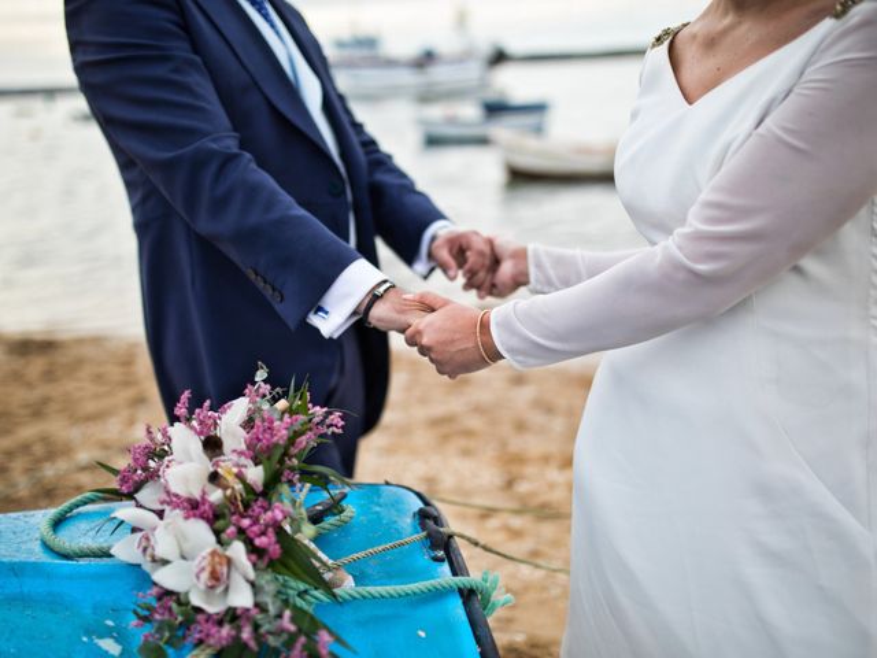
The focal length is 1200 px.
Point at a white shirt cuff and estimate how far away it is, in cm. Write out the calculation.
Position in the image: (344, 298)
Edges: (319, 332), (372, 265)
Span in pixels = √((372 − 319)² + (332 − 265)²) = 85 px
True span ≈ 9.8 cm
Distance = focal length × true span ÷ span in pixels = 1200 × 9.8 ÷ 85 = 138.4 cm
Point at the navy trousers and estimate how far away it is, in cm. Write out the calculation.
Position in the image: (347, 403)
Edges: (337, 470), (355, 329)
Span in pixels = √((355 − 337)² + (470 − 329)²) = 142 px
True span ≈ 18.3 cm
Distance = focal length × true span ÷ span in pixels = 1200 × 18.3 ÷ 142 = 154.6 cm
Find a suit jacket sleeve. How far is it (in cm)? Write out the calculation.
Position in the image: (389, 189)
Edges: (302, 19), (417, 255)
Span in pixels = √((417 − 302)² + (255 − 19)²) = 263 px
True span ≈ 35.9 cm
Distance = focal length × true span ÷ span in pixels = 1200 × 35.9 ÷ 263 = 163.8 cm
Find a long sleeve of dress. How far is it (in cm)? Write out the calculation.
Position in the image: (567, 266)
Edges: (529, 272), (641, 250)
Span in pixels = √((641 − 529)² + (272 − 250)²) = 114 px
True span ≈ 13.9 cm
Distance = focal length × true span ÷ span in pixels = 1200 × 13.9 ÷ 114 = 146.3 cm
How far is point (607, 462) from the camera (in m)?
1.222
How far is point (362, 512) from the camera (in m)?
1.256
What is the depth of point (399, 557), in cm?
118.8
